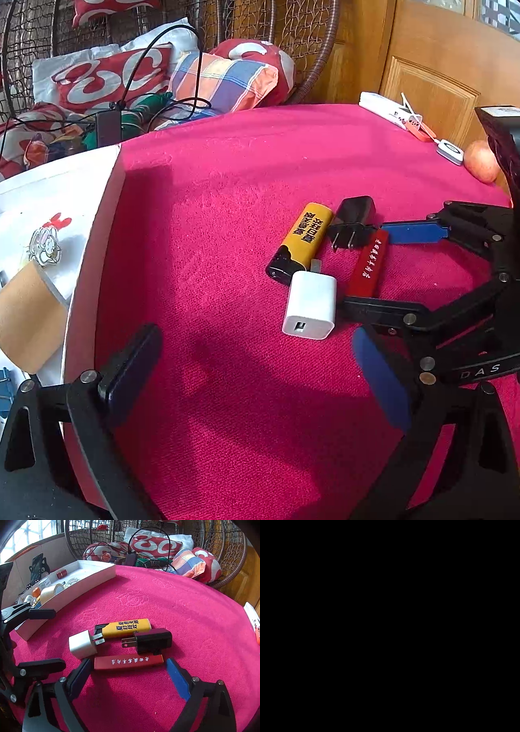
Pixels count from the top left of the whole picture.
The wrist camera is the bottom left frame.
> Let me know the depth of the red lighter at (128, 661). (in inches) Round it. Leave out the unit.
4
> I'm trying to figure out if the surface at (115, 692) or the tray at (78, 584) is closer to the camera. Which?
surface at (115, 692)
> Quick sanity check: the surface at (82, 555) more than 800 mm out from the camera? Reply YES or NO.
NO
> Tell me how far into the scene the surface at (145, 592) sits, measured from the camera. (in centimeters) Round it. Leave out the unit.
21
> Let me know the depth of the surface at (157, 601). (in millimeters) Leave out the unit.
188
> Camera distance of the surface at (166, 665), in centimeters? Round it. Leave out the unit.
11
